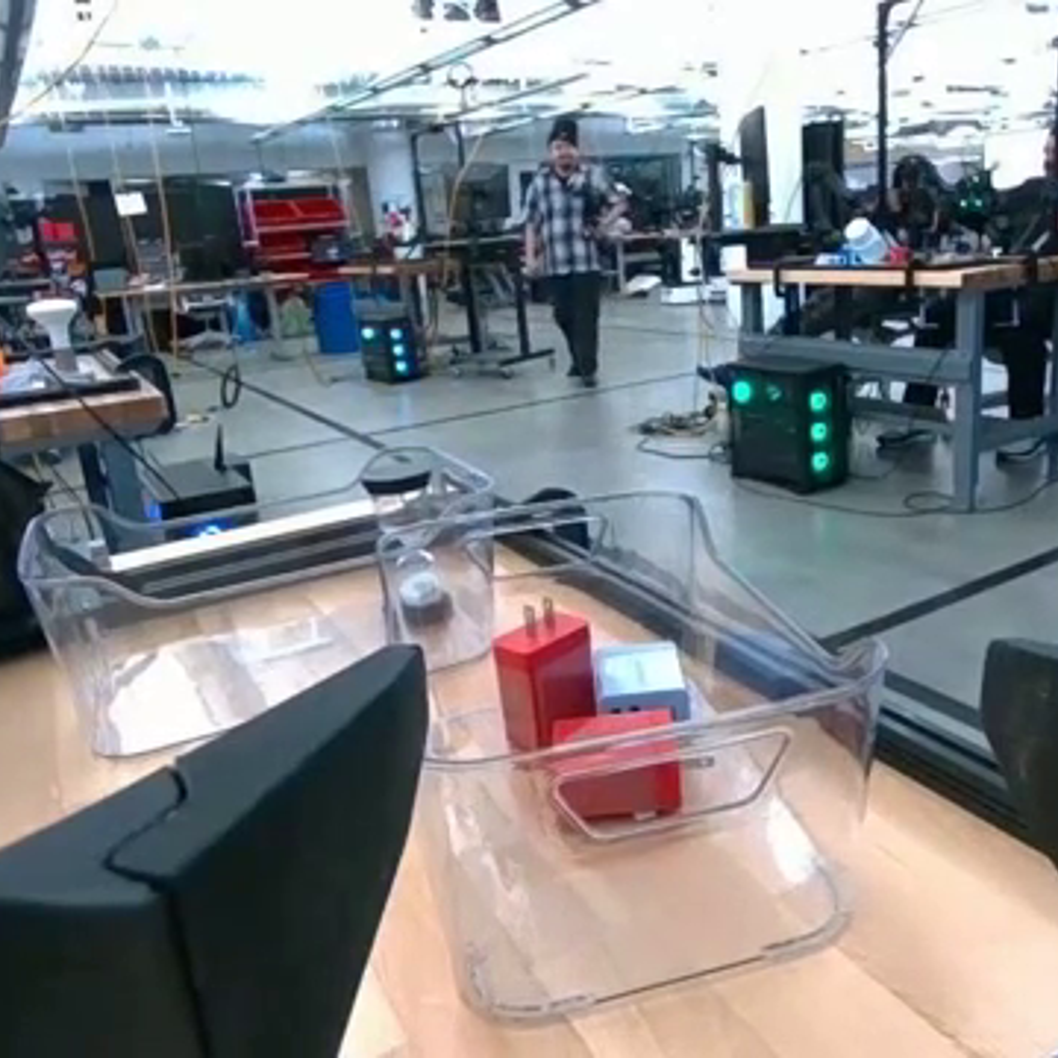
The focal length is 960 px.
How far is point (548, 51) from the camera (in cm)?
495.5
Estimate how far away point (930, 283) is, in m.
3.10
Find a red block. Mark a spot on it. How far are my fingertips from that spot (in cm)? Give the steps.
Where the fingertips would meet: at (722, 691), depth ≈ 10.9 cm
Red block: at (545, 650), depth ≈ 47.0 cm
Forward = object depth − fingertip depth = 47.0 − 10.9 = 36.1 cm
Right of the fingertips ≈ -5.2 cm
Down from the fingertips ≈ 4.2 cm
Total distance = √(forward² + right² + down²) = √(36.1² + (-5.2)² + 4.2²) = 36.7 cm
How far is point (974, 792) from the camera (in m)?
0.41
